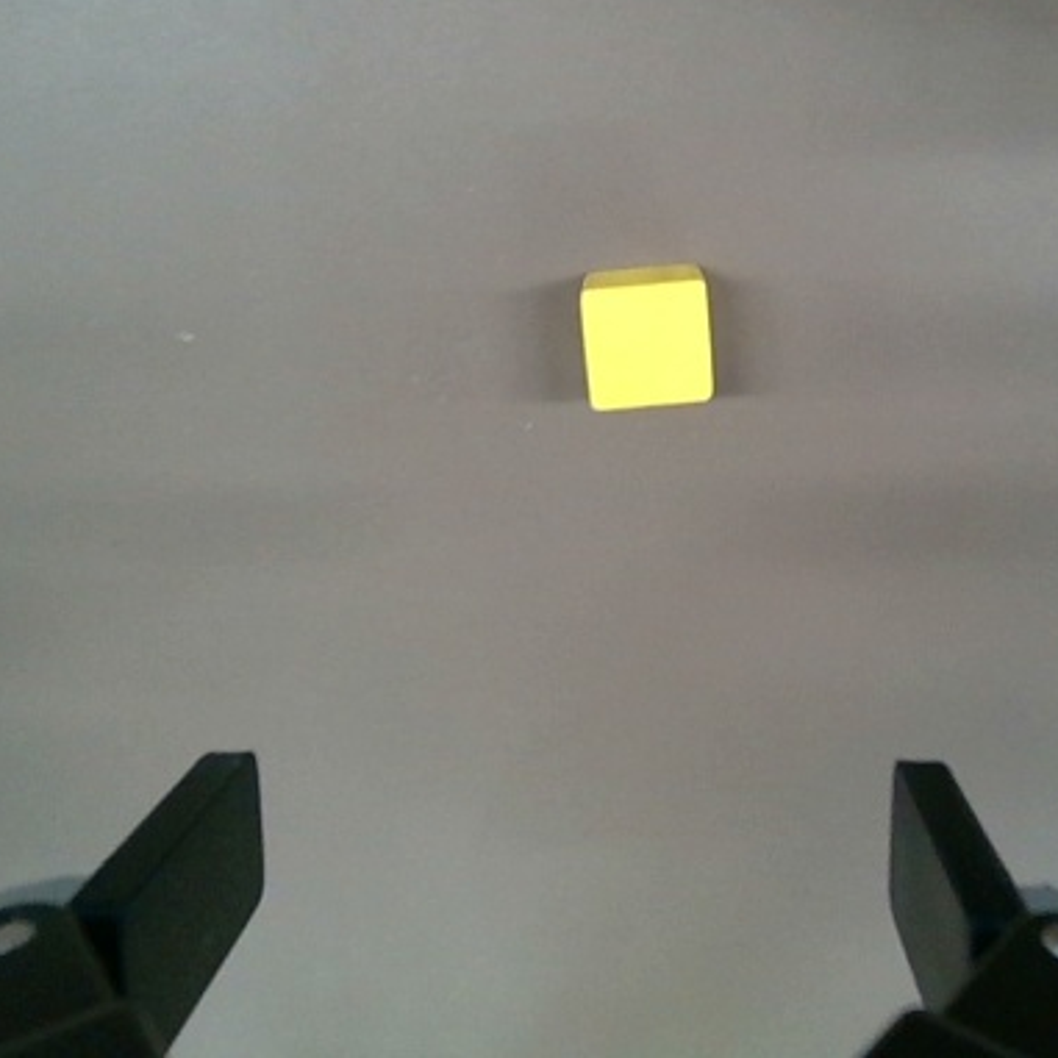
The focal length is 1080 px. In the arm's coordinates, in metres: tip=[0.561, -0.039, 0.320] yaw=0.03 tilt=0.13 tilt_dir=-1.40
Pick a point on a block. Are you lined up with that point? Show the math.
Block: pixel (651, 340)
Spot straight below the gripper: (609, 383)
Gap right in the picture ≈ 0.017 m
Gap up in the picture ≈ 0.018 m
Picture right, in the arm's axes = (cos(yaw), sin(yaw)) = (cos(0.03), sin(0.03)) = (1.000, 0.030)
Picture up, in the arm's axes = (-sin(yaw), cos(yaw)) = (-0.030, 1.000)
Move = gap right × picture right + gap up × picture up = 0.017 × (1.000, 0.030) + 0.018 × (-0.030, 1.000) = (0.016, 0.019) m
New position = tip + move = (0.561, -0.039) + (0.016, 0.019) = (0.577, -0.020) m
Distance to move = √(0.016² + 0.019²) = 0.025 m
Lined up (within 0.02 m)? 0.025 ≥ 0.02, so no
